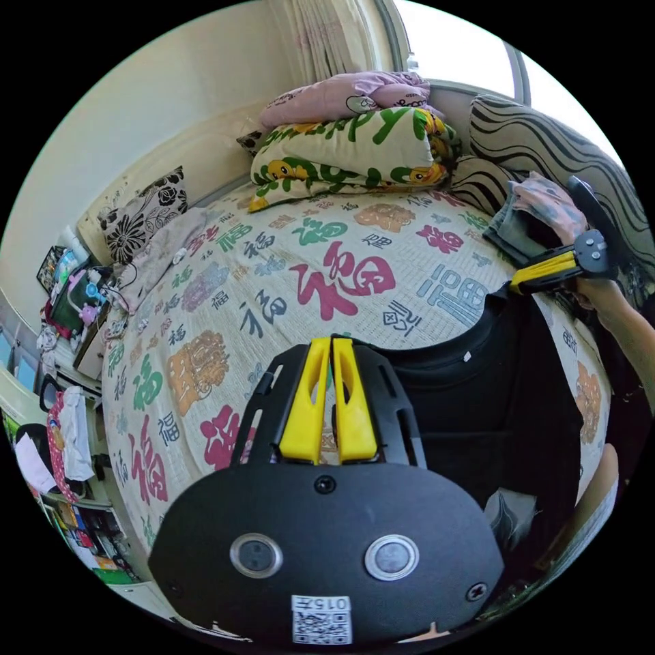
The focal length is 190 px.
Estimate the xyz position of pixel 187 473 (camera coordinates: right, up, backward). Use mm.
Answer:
(-271, -263, -243)

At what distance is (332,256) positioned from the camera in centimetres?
43.1

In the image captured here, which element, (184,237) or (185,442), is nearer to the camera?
(185,442)

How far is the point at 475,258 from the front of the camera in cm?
37.6

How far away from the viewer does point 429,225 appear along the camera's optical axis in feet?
1.513

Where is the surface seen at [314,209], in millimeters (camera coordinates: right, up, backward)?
(-56, 431, -581)

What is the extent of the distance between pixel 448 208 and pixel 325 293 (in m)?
0.575

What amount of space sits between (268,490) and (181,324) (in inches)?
21.68

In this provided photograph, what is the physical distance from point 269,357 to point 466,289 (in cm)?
41.6

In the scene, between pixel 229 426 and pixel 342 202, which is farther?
pixel 342 202

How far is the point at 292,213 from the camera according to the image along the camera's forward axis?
0.591 metres

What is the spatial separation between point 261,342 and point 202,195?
4.366 ft

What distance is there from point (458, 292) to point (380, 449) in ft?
1.271

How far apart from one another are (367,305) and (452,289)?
184mm

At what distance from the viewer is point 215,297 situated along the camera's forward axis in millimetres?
445

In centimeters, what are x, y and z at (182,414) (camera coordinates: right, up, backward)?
(-30.2, -16.3, -30.1)

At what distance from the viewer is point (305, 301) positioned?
0.377m

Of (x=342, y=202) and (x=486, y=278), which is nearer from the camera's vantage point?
(x=486, y=278)

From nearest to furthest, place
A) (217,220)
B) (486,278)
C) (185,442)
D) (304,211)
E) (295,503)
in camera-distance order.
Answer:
1. (295,503)
2. (185,442)
3. (486,278)
4. (304,211)
5. (217,220)

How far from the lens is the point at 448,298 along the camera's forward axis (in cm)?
32.9

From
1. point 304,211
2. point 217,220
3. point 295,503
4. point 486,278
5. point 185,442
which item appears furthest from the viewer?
point 217,220

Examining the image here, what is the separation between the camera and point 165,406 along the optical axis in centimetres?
31.8

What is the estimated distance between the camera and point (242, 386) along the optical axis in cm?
31.4
